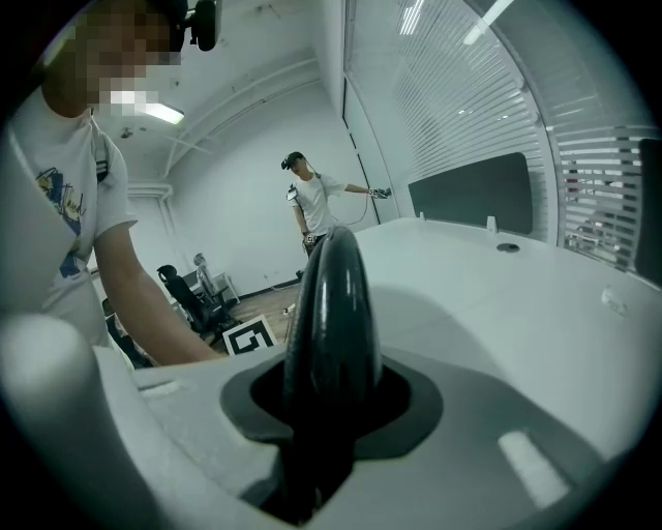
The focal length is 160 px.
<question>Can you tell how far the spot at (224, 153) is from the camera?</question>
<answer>Its depth is about 220 cm.</answer>
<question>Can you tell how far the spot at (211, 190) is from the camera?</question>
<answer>Its depth is about 242 cm.</answer>
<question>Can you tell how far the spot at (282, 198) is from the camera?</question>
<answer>Its depth is about 247 cm.</answer>
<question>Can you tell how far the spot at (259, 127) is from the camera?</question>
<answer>Its depth is about 206 cm.</answer>
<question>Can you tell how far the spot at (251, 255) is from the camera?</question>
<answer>Its depth is about 281 cm.</answer>
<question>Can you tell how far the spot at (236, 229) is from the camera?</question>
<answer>Its depth is about 266 cm.</answer>
